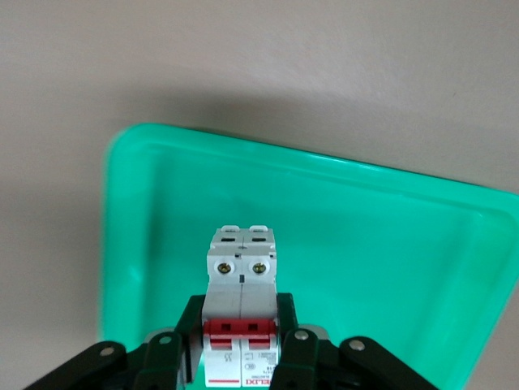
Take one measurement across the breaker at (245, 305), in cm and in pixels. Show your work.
True span ≈ 3.4 cm
Edges: (203, 307), (276, 305)
Span in pixels = √((276 − 203)² + (307 − 305)²) = 73 px
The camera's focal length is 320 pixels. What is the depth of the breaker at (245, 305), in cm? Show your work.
Distance = focal length × true span ÷ span in pixels = 320 × 3.4 ÷ 73 = 14.9 cm
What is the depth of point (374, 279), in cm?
28.3
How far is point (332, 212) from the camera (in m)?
0.266
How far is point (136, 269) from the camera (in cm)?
28.3
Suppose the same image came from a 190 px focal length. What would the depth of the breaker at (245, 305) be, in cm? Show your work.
Distance = focal length × true span ÷ span in pixels = 190 × 3.4 ÷ 73 = 8.8 cm
